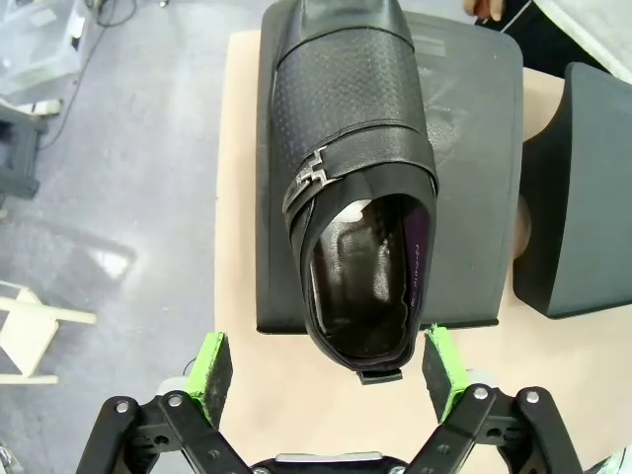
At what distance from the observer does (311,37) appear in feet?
0.647

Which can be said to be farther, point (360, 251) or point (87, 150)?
point (87, 150)

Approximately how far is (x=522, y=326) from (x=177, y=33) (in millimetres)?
1472

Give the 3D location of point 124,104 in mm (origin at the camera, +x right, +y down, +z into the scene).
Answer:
(-729, -526, 1165)

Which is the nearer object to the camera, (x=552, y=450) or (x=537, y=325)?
(x=552, y=450)

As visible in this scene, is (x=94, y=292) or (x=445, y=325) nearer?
(x=445, y=325)

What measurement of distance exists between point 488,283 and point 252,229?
21.9cm

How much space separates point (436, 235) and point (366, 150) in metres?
0.128

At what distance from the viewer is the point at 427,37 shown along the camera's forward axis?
0.747ft

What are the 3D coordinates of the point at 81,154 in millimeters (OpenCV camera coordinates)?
(-908, -337, 1152)

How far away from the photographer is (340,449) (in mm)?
342

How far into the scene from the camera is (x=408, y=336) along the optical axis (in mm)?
193

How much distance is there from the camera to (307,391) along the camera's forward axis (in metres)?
0.340

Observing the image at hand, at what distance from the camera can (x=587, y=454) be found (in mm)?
369

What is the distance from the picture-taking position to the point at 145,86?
1.171 metres

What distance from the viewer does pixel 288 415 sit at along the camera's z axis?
339 mm

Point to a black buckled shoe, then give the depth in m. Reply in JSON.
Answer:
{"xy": [351, 168], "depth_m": 0.164}

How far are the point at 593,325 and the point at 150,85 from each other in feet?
4.820
